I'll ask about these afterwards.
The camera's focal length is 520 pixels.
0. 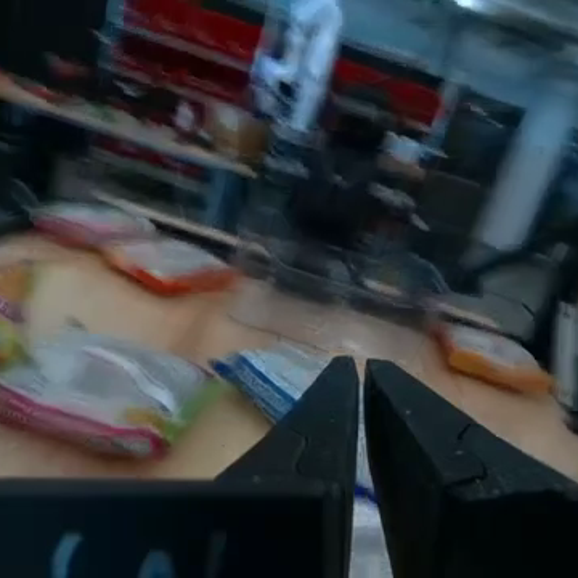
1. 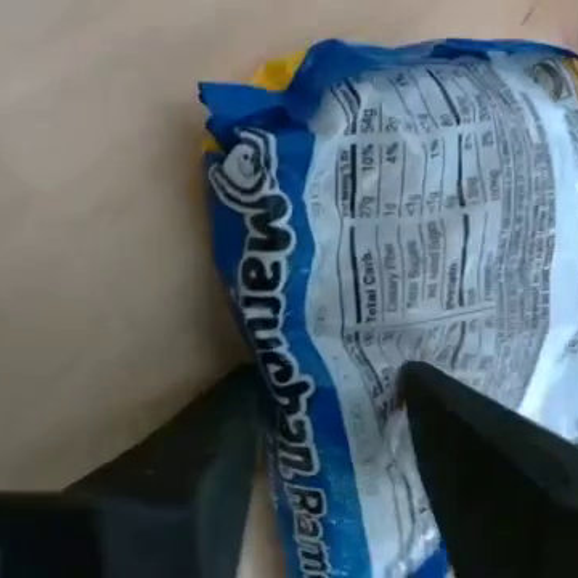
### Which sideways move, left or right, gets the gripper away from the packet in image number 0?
right

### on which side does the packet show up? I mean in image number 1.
right

